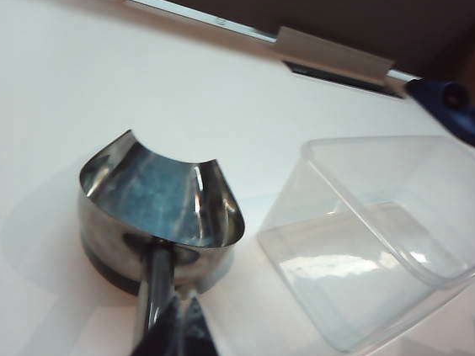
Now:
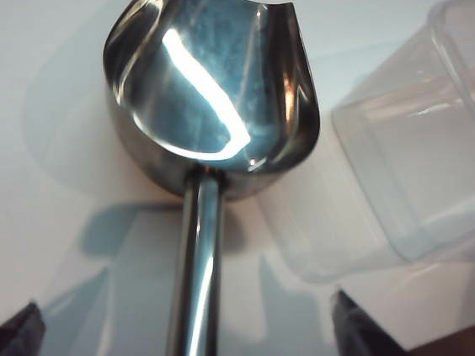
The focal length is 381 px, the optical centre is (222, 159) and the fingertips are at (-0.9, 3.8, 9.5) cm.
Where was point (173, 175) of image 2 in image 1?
[131, 257]
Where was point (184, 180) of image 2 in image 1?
[141, 257]
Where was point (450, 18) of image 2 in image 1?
[318, 152]
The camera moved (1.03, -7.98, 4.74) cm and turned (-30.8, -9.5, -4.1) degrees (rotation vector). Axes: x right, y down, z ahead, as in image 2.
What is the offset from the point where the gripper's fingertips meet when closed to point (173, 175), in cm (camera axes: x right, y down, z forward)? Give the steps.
In image 1: (131, 257)
Lens distortion: small
Corrected for the turn = (131, 257) rotated by (30.8, 9.5, 4.1) degrees = (197, 42)
Shift in y = 42 - 175 = -133 px
Pixels from centre = 42 - 159 = -117 px
Depth = (focal length × move down - pixels from centre × move ahead) / shift = (381 × (-7.98) - (-117) × 4.74) / (-133) = (-3040.38 - (-554.58)) / (-133) = -2485.8 / (-133) = 18.7 cm
Right of the camera = (x - centre x) × depth / focal length = (173 - 222) × 18.7 / 381 = -2.4 cm
Down from the camera = (y - centre y) × depth / focal length = (175 - 159) × 18.7 / 381 = 0.8 cm
Offset = (right, down, depth) - fingertips = (-2.4, 0.8, 18.7) - (-0.9, 3.8, 9.5) = (-1.5, -3.0, 9.2) cm
Between the fingers? no
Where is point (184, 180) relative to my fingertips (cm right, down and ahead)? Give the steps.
In image 1: (141, 257)
Lens distortion: small
Corrected for the turn = (141, 257) rotated by (30.8, 9.5, 4.1) degrees = (207, 43)
Shift in y = 43 - 180 = -137 px
Pixels from centre = 43 - 159 = -116 px
Depth = (focal length × move down - pixels from centre × move ahead) / shift = (381 × (-7.98) - (-116) × 4.74) / (-137) = (-3040.38 - (-549.84)) / (-137) = -2490.54 / (-137) = 18.2 cm
Right of the camera = (x - centre x) × depth / focal length = (184 - 222) × 18.2 / 381 = -1.8 cm
Down from the camera = (y - centre y) × depth / focal length = (180 - 159) × 18.2 / 381 = 1.0 cm
Offset = (right, down, depth) - fingertips = (-1.8, 1.0, 18.2) - (-0.9, 3.8, 9.5) = (-0.9, -2.8, 8.7) cm
Between the fingers? no
